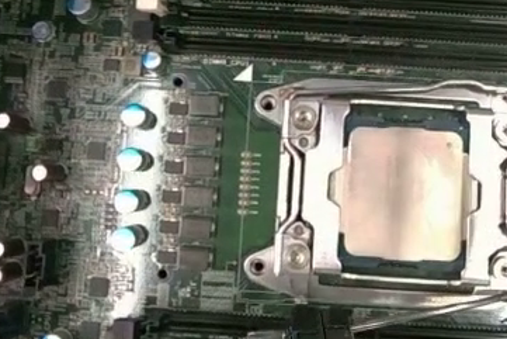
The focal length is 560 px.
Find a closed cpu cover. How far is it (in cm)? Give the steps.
Position in the image: (302, 197)
Edges: (395, 307), (400, 87)
Span in the image = sqrt((400 - 395)^2 + (307 - 87)^2) = 220 px
Real span ≈ 7.5 cm
Distance from the camera = focal length * real span / span in the image = 560 * 7.5 / 220 = 19.1 cm
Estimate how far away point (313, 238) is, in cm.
18.5
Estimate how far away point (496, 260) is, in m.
0.18
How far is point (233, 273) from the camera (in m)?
0.19
